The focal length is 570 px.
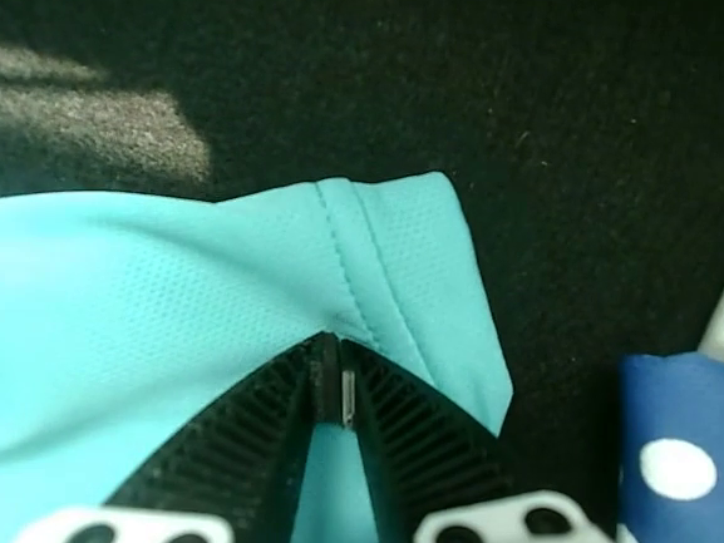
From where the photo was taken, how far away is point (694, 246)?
131mm

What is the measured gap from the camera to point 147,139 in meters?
0.126

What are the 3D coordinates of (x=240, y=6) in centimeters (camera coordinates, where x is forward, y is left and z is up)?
(12.4, 2.7, 5.8)

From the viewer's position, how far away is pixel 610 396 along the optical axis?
0.135 m

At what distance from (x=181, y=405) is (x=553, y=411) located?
86 millimetres

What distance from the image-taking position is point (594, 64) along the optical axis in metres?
0.127

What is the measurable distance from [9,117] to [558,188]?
0.123 meters

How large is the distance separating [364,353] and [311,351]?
0.037ft

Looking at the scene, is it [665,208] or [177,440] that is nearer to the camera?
[177,440]

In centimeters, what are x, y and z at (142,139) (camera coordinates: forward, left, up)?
(12.6, 4.9, 2.9)

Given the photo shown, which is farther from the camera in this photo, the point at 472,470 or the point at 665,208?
the point at 665,208

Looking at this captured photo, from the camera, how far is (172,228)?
0.395 ft

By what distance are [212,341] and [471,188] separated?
2.65 inches

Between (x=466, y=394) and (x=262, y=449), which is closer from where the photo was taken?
(x=262, y=449)

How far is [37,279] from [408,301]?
0.256ft

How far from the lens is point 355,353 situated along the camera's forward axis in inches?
4.73

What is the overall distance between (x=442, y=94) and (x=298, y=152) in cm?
3.5

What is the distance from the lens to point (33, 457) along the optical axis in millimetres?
122

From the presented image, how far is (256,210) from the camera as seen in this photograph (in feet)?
0.405

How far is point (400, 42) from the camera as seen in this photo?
126mm

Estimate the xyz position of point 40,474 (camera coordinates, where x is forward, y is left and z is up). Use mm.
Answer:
(123, 68, -43)
